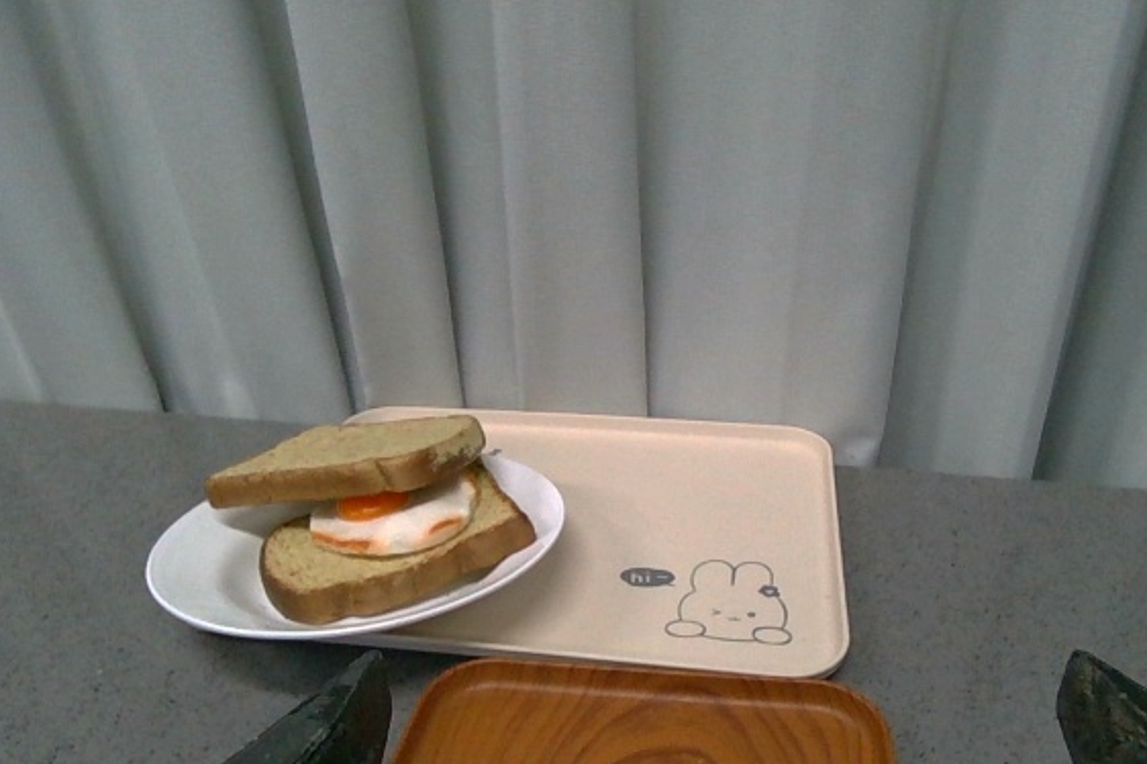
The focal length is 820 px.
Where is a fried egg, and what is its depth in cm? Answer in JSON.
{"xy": [388, 521], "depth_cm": 42.0}
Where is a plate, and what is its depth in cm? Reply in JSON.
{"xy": [203, 566], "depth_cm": 44.9}
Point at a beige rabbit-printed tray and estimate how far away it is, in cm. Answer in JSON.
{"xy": [692, 560], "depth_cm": 49.4}
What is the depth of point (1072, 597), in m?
0.46
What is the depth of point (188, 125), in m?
0.54
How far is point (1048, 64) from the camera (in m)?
0.46
